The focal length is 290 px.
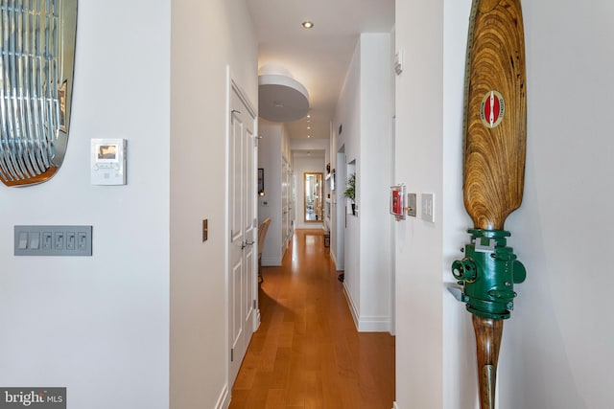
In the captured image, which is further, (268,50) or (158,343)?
(268,50)

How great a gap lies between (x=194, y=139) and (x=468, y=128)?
1160mm

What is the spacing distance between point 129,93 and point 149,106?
0.31ft

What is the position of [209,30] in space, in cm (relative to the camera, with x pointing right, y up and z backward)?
(-52, 94, -154)

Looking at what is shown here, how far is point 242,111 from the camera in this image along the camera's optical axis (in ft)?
7.72

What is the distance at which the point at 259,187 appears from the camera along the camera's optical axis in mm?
5633

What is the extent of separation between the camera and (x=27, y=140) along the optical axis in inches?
43.2

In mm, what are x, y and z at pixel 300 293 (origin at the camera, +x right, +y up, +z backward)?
(-89, -1267, -4059)

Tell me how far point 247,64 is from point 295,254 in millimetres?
4924

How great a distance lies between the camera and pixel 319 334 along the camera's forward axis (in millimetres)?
2846

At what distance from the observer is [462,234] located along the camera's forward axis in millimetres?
1130

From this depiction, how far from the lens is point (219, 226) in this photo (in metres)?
1.76

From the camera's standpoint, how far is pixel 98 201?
3.67 ft

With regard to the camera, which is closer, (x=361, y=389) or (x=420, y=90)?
(x=420, y=90)

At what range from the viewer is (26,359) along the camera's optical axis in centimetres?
113

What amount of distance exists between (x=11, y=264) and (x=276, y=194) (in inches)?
184

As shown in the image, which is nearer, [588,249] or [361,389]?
[588,249]

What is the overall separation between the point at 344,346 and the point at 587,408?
2.09 meters

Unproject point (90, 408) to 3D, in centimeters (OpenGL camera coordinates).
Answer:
(-85, -80, -112)

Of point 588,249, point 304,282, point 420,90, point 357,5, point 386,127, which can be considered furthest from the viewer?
point 304,282

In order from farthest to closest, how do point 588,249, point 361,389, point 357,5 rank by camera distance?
point 357,5
point 361,389
point 588,249

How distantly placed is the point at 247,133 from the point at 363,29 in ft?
5.39

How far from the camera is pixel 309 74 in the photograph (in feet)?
13.3
